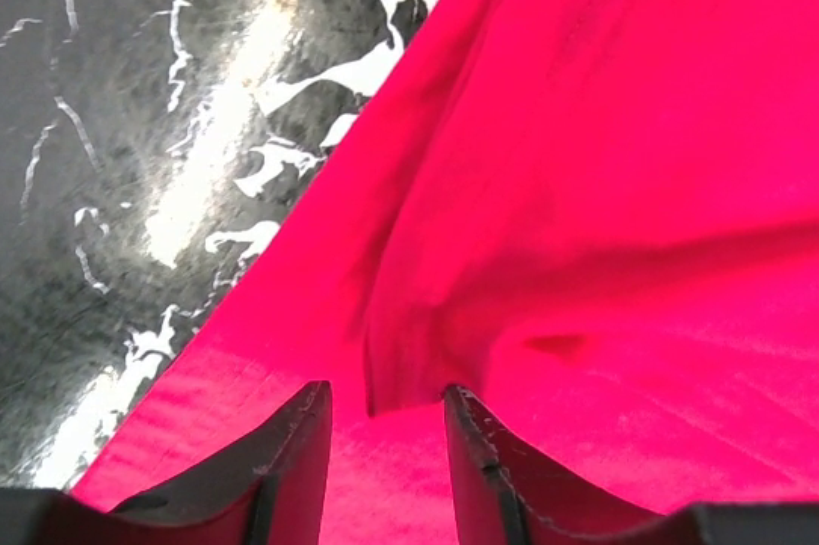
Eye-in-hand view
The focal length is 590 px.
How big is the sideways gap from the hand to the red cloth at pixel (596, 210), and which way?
48 mm to the right
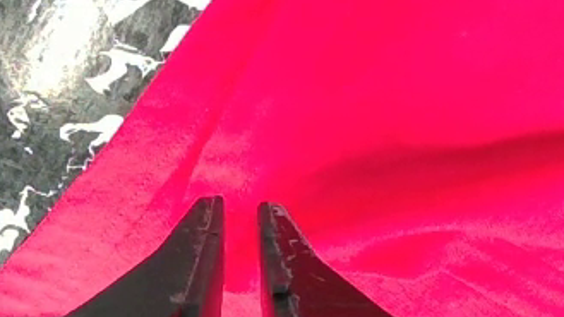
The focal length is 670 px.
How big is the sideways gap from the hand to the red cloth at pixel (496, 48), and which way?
59 mm to the right
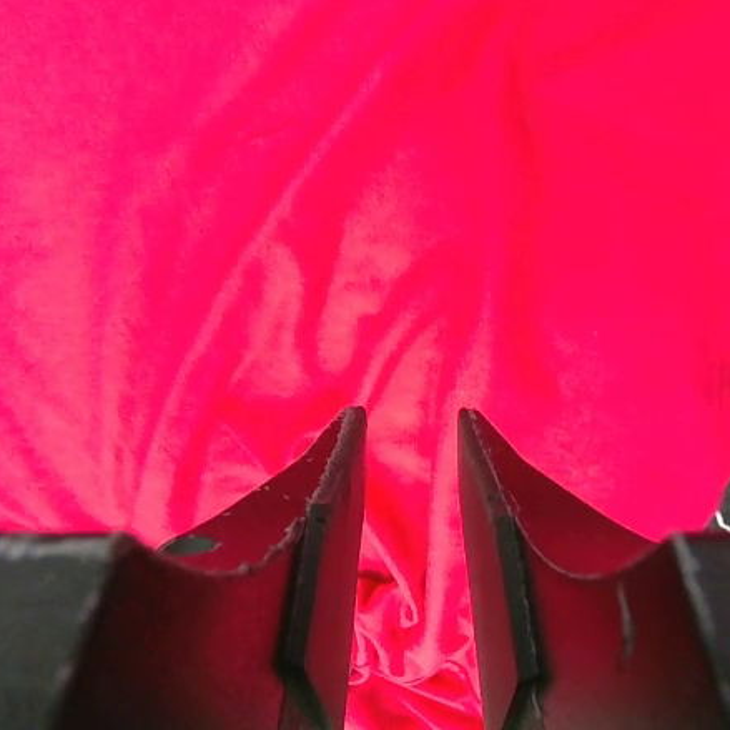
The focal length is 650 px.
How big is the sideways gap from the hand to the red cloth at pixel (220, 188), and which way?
70 mm to the left
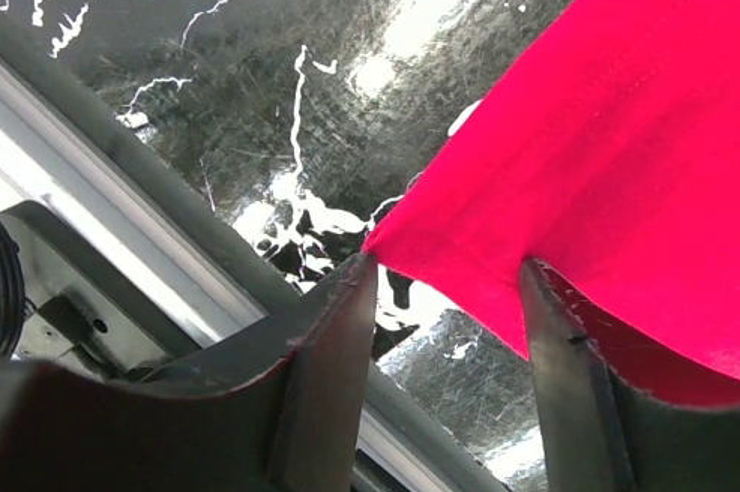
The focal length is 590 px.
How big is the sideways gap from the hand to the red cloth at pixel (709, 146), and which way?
54 mm to the right
